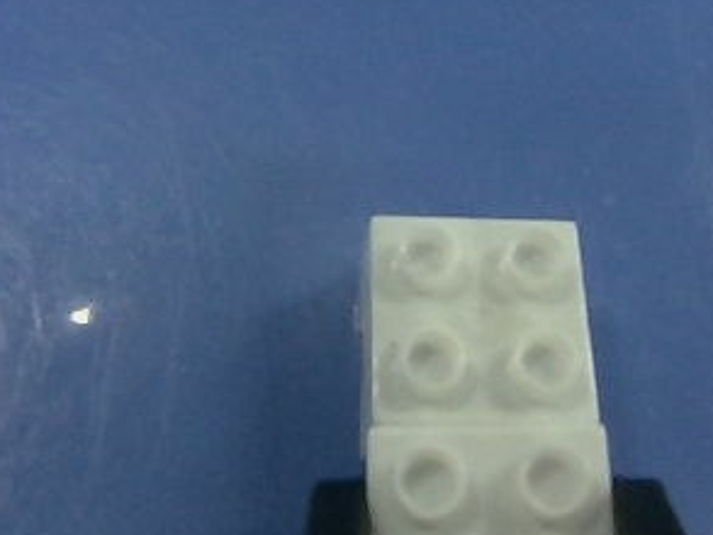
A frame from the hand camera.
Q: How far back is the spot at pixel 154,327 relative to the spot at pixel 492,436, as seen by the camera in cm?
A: 2.9 cm
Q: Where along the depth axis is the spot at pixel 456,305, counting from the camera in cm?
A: 16.5 cm
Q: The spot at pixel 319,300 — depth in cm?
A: 18.7 cm
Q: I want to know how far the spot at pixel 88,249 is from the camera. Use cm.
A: 18.7 cm
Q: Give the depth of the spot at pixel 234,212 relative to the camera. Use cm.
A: 19.2 cm
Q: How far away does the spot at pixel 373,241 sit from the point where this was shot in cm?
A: 16.9 cm
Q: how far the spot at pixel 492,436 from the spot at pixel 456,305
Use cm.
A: 2.1 cm
